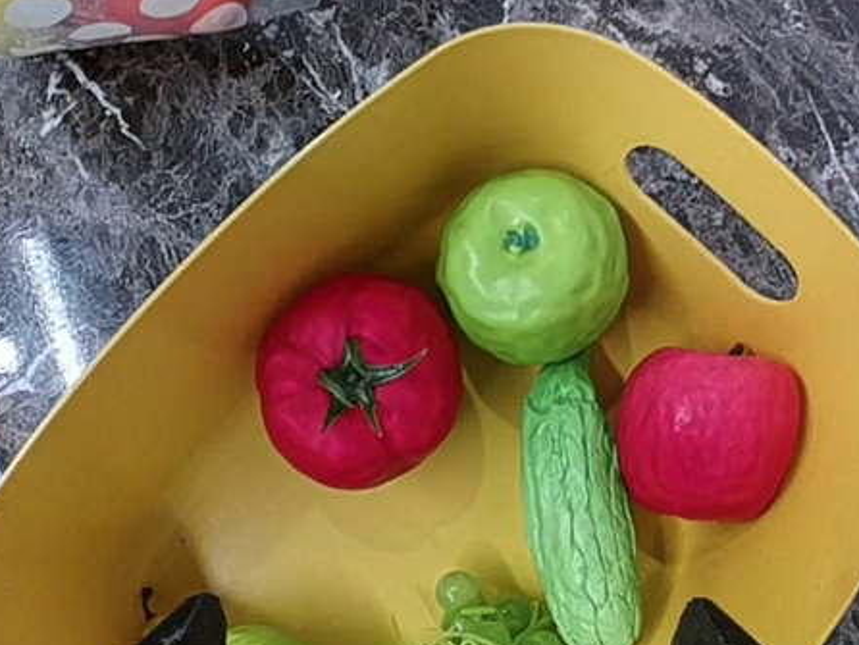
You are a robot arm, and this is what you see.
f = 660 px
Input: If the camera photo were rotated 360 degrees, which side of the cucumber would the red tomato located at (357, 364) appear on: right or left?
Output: Left.
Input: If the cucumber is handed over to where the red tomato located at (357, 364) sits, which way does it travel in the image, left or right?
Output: Left.
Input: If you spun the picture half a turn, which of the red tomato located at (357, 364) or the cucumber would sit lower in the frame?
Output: The red tomato.
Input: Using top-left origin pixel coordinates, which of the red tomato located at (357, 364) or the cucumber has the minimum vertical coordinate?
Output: The red tomato.
